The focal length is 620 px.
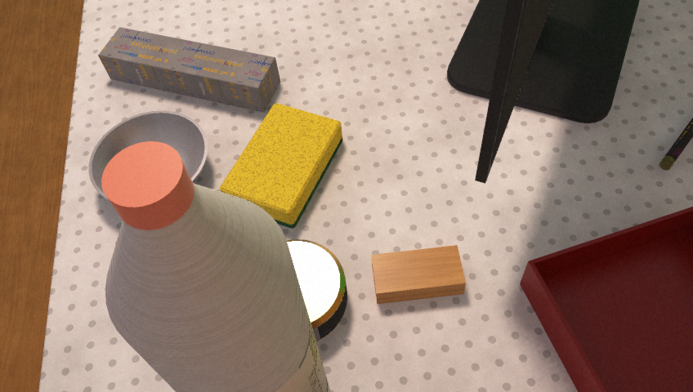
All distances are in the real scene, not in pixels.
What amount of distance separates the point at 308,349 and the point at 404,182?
0.274 meters

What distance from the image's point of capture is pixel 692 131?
0.597 metres

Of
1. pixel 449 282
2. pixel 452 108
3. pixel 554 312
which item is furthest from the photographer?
pixel 452 108

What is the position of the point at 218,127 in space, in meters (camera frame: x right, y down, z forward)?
(-0.134, -0.071, 0.653)

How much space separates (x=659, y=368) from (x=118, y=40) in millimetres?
612

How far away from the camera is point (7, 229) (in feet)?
5.280

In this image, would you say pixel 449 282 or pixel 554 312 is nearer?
pixel 554 312

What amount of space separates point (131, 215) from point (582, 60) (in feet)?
1.848

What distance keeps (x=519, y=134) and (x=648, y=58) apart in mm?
180

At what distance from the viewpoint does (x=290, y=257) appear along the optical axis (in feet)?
0.972

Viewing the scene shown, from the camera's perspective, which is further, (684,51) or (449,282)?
(684,51)

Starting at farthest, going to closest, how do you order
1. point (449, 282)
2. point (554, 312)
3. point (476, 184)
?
point (476, 184), point (449, 282), point (554, 312)

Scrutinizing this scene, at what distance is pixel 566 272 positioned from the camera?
53.1 centimetres

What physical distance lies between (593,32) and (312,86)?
1.027ft

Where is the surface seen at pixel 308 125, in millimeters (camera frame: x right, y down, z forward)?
(-37, -69, 608)

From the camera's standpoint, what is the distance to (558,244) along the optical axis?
55.0 cm

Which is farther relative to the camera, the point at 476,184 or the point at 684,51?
the point at 684,51

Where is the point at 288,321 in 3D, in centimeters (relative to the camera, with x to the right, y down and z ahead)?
(-2.8, 6.1, 30.1)

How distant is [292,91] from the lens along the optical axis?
0.674 meters

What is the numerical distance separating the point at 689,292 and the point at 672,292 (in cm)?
1.4

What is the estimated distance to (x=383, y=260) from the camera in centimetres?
52.9

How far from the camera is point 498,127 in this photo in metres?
0.418

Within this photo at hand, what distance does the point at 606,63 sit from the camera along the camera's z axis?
0.654 metres
